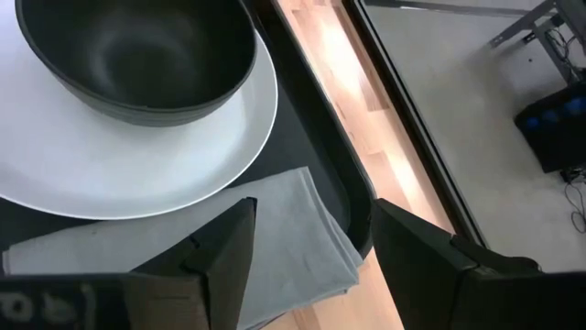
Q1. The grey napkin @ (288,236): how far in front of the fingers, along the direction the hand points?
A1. 4.8 inches

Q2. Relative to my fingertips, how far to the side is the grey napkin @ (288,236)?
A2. Left 0.5 inches

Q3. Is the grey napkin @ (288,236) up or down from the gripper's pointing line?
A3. Down

